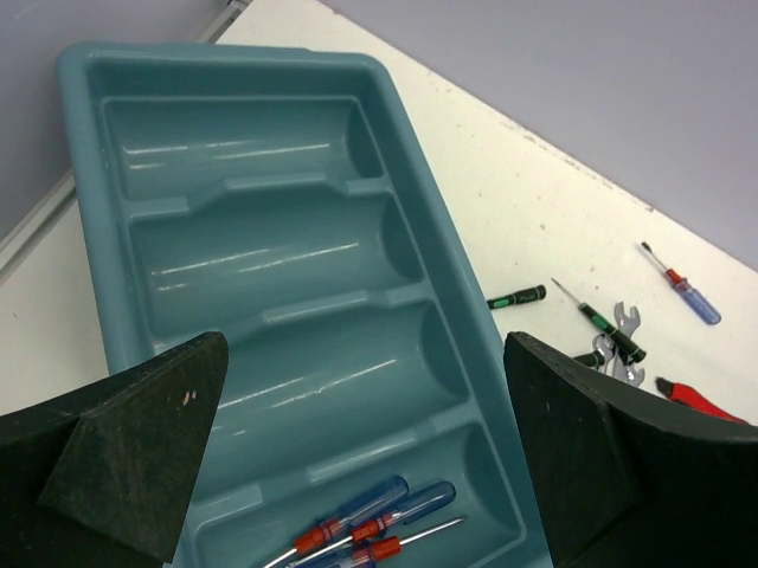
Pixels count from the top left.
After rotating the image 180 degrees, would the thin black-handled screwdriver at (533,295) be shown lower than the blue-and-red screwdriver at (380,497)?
Yes

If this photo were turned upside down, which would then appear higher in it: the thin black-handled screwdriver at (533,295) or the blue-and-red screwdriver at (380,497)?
The blue-and-red screwdriver

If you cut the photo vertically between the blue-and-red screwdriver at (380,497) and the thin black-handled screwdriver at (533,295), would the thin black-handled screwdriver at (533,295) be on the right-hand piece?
Yes

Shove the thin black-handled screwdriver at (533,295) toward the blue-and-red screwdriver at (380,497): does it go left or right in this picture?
Left

